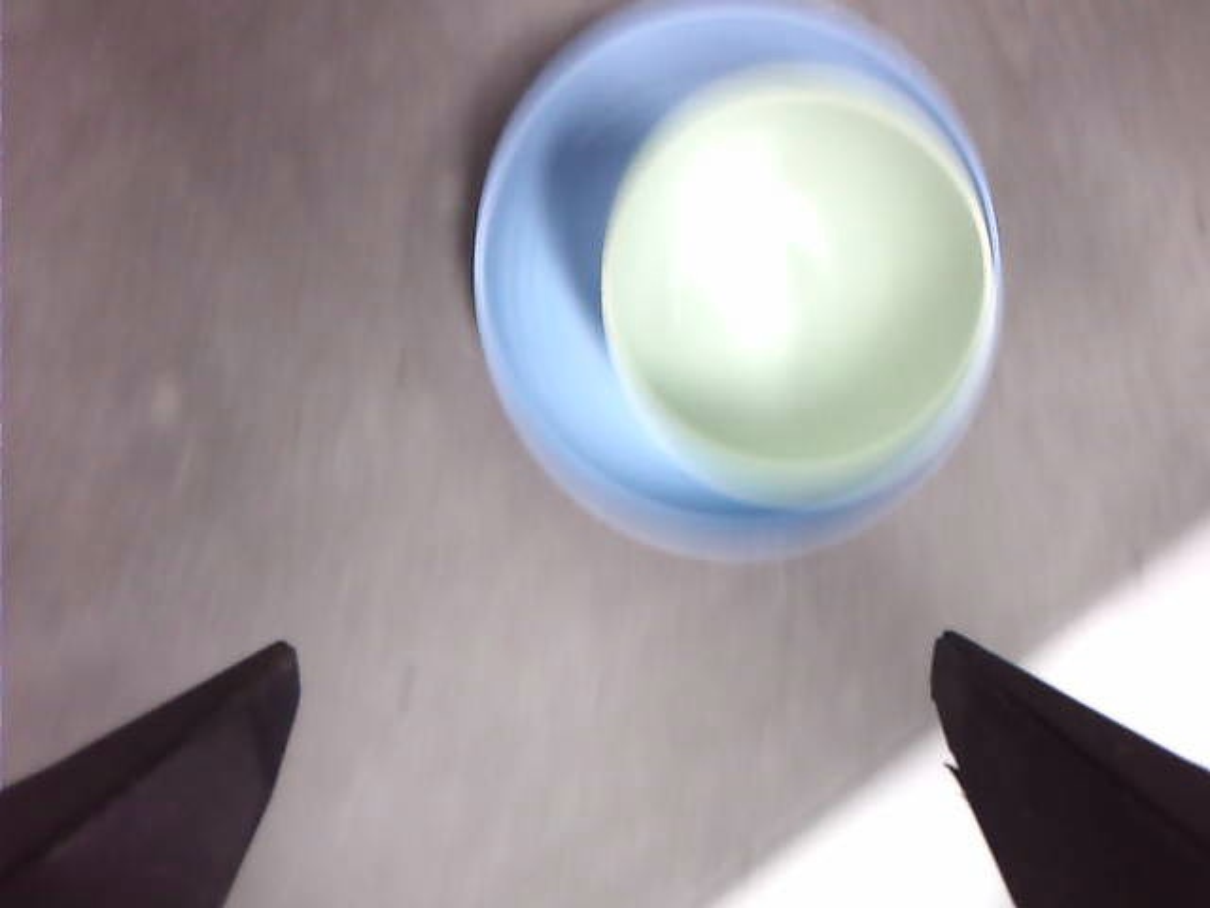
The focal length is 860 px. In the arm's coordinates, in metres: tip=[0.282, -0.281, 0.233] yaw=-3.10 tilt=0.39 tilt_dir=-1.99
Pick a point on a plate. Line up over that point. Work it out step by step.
Plate: pixel (539, 284)
Going straight down, the gripper lands at: (525, 529)
Gap right in the picture ~ 0.006 m
Gap up in the picture ~ 0.092 m
Picture right, in the arm's axes = (cos(yaw), sin(yaw)) = (cos(-3.10), sin(-3.10)) = (-0.999, -0.042)
Picture up, in the arm's axes = (-sin(yaw), cos(yaw)) = (0.042, -0.999)
Move = gap right * picture right + gap up * picture up = 0.006 * (-0.999, -0.042) + 0.092 * (0.042, -0.999) = (-0.002, -0.092) m
New position = tip + move = (0.282, -0.281) + (-0.002, -0.092) = (0.280, -0.373) m
Distance to move = sqrt((-0.002)**2 + (-0.092)**2) = 0.092 m
Lined up already (within 0.02 m)? 0.092 >= 0.02, so no
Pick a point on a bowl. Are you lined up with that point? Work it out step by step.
Bowl: pixel (798, 277)
Going straight down, the gripper lands at: (525, 529)
Gap right in the picture ~ 0.106 m
Gap up in the picture ~ 0.097 m
Picture right, in the arm's axes = (cos(yaw), sin(yaw)) = (cos(-3.10), sin(-3.10)) = (-0.999, -0.042)
Picture up, in the arm's axes = (-sin(yaw), cos(yaw)) = (0.042, -0.999)
Move = gap right * picture right + gap up * picture up = 0.106 * (-0.999, -0.042) + 0.097 * (0.042, -0.999) = (-0.102, -0.101) m
New position = tip + move = (0.282, -0.281) + (-0.102, -0.101) = (0.180, -0.382) m
Distance to move = sqrt((-0.102)**2 + (-0.101)**2) = 0.144 m
Lined up (within 0.02 m)? 0.144 >= 0.02, so no
